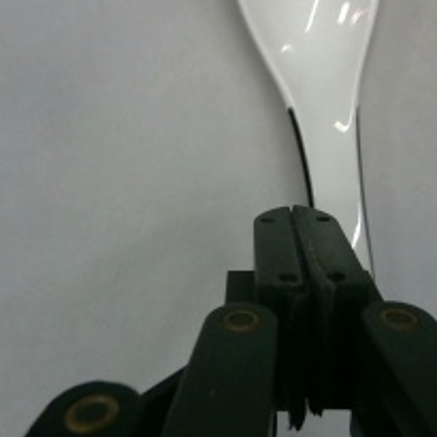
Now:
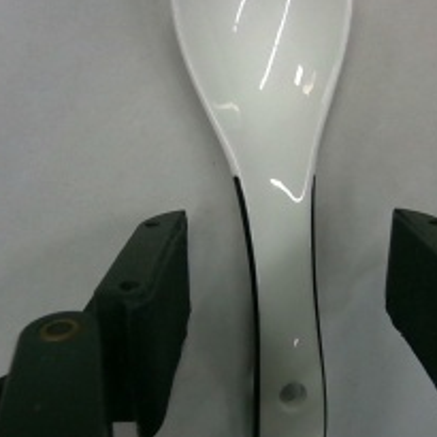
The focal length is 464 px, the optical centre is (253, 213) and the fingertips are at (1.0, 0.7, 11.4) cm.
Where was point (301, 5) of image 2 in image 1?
out of view
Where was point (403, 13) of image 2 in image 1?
out of view
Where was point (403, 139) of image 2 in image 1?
[432, 79]
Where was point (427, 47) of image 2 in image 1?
out of view
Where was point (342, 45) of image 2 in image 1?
out of view
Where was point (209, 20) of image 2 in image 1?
out of view
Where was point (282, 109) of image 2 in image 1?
[328, 46]
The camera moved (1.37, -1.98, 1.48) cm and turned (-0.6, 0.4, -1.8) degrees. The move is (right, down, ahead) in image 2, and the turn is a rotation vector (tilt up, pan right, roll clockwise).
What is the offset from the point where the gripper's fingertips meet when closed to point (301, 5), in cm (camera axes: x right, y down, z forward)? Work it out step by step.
Same point in image 1: out of view, so can't triangulate
Depth ≈ 12.3 cm
Right of the camera = (x - centre x) * depth / focal length = (301 - 253) * 12.3 / 464 = 1.3 cm
Down from the camera = (y - centre y) * depth / focal length = (5 - 213) * 12.3 / 464 = -5.5 cm
From the fingertips = (right, down, depth) - fingertips = (1.3, -5.5, 12.3) - (1.0, 0.7, 11.4) = (0.3, -6.2, 0.9) cm
Is that point where the fingertips would close? no
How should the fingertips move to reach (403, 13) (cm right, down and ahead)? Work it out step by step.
Same point in image 1: out of view, so can't triangulate
Depth ≈ 12.7 cm
Right of the camera = (x - centre x) * depth / focal length = (403 - 253) * 12.7 / 464 = 4.1 cm
Down from the camera = (y - centre y) * depth / focal length = (13 - 213) * 12.7 / 464 = -5.5 cm
From the fingertips = (right, down, depth) - fingertips = (4.1, -5.5, 12.7) - (1.0, 0.7, 11.4) = (3.1, -6.2, 1.3) cm
Is that point where the fingertips would close? no
